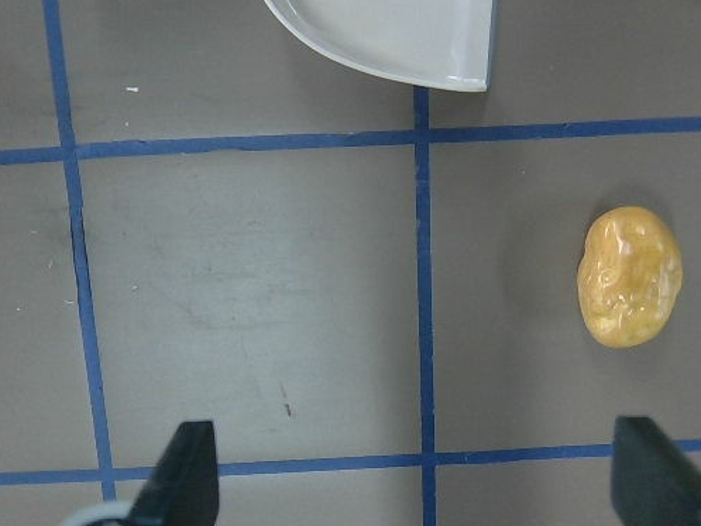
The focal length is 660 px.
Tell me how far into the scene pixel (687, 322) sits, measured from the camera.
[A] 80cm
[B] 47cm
B
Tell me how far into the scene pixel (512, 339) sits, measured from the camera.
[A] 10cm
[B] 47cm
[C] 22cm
B
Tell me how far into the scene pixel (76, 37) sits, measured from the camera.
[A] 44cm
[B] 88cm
A
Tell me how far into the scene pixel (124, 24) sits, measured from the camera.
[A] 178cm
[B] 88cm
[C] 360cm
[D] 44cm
D
